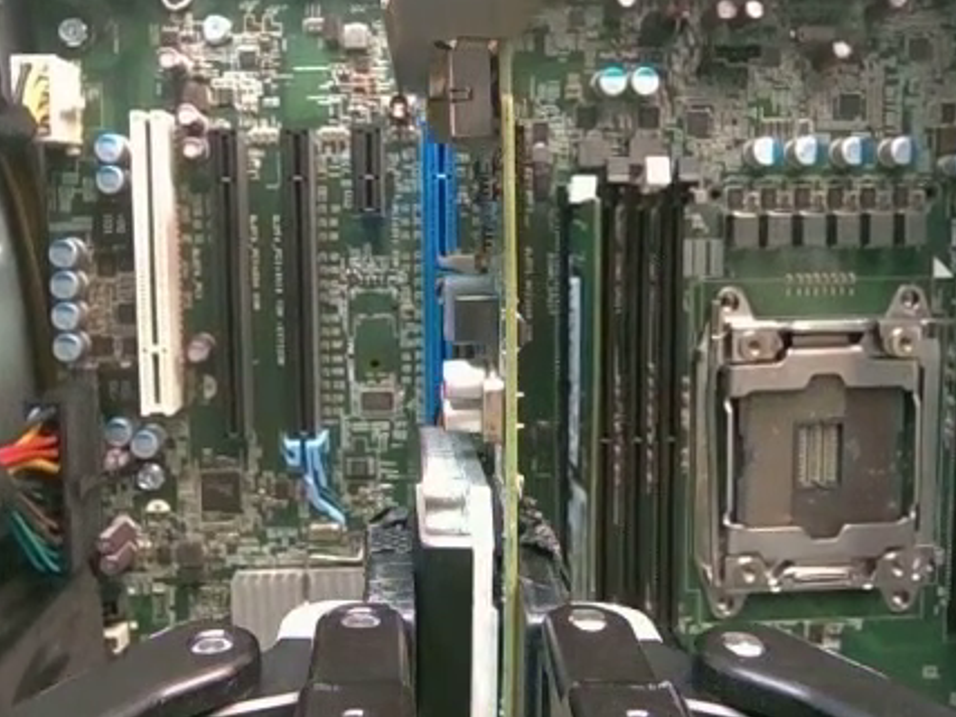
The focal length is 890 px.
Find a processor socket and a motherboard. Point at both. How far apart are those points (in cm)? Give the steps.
Processor socket: at (816, 413), depth ≈ 26.7 cm
Motherboard: at (807, 180), depth ≈ 26.3 cm
Gap in the image plane ≈ 7.1 cm
Depth gap = 26.7 − 26.3 = 0.4 cm
Total distance = √(gap in the image plane² + depth gap²) = √(7.1² + 0.4²) = 7.1 cm
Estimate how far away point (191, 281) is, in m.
0.26
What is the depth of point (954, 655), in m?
0.28
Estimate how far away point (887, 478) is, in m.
0.27
